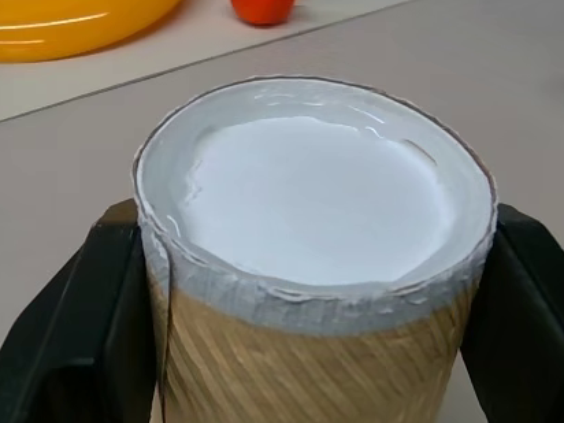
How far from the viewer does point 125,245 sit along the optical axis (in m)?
0.077

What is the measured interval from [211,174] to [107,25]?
0.229 m

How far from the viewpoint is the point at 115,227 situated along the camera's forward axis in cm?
8.3

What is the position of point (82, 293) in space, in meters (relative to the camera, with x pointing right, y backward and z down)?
(-0.025, -0.067, 0.010)

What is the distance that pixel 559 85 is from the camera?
0.286m

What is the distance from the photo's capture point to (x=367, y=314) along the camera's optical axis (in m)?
0.063

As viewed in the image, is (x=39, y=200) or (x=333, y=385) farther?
(x=39, y=200)

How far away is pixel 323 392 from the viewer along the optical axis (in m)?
0.067

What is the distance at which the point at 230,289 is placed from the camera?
0.062 metres

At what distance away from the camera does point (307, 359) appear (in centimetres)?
6.5

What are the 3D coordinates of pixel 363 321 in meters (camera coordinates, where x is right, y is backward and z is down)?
(0.009, -0.063, 0.012)

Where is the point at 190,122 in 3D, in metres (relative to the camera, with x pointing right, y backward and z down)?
(-0.015, -0.088, -0.015)

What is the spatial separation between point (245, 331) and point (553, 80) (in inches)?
11.17

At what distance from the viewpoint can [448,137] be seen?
0.088 meters

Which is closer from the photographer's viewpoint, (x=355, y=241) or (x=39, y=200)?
(x=355, y=241)

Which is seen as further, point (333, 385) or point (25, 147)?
point (25, 147)

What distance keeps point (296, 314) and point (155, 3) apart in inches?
10.75

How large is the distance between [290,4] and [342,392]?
0.937 ft

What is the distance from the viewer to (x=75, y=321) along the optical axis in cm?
6.3

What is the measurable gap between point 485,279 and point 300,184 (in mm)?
32
